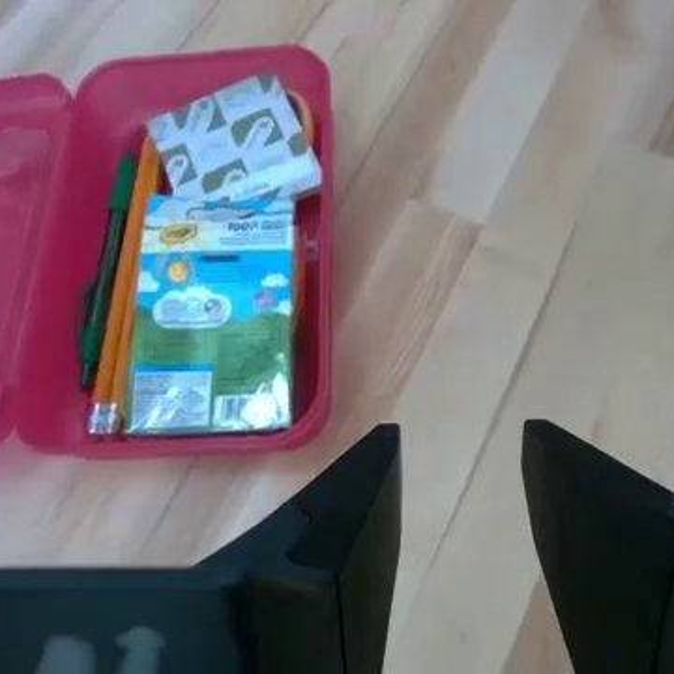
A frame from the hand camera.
After rotating the frame by 180°, which direction from the packet near (212, 347), right or left, would you look to find the green pen near (100, 291)?
Answer: right
If a robot that mixes up left and right were told to grab the one on the left in this view, which of the green pen near (100, 291) or the packet near (212, 347) would it grab?
Answer: the packet
